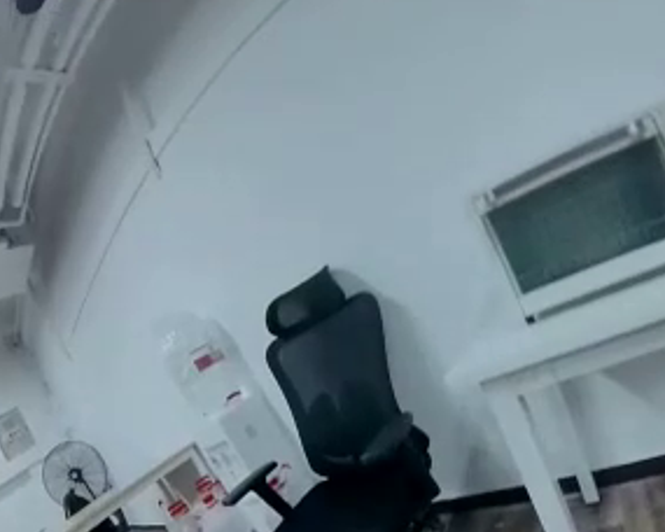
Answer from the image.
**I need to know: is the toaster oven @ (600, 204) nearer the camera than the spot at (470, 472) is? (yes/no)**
Yes.

